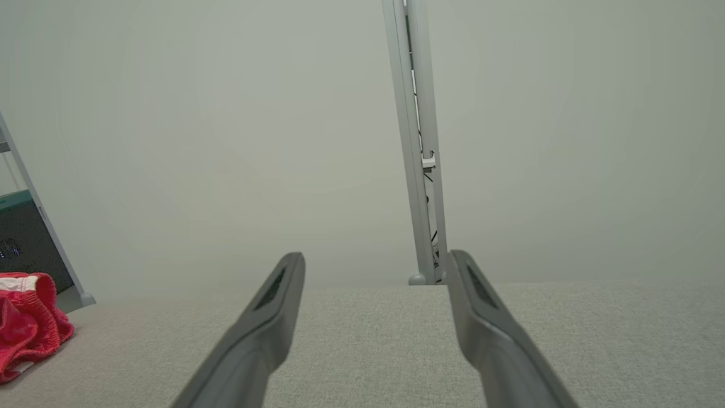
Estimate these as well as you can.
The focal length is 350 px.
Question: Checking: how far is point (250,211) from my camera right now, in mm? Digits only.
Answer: 786

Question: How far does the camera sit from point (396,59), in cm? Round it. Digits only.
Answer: 64

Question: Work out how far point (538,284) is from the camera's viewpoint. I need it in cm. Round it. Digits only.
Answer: 44

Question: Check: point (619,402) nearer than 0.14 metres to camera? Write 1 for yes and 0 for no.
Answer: 0

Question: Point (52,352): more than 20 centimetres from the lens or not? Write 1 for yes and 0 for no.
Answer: 1

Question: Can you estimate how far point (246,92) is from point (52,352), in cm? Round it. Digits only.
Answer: 52

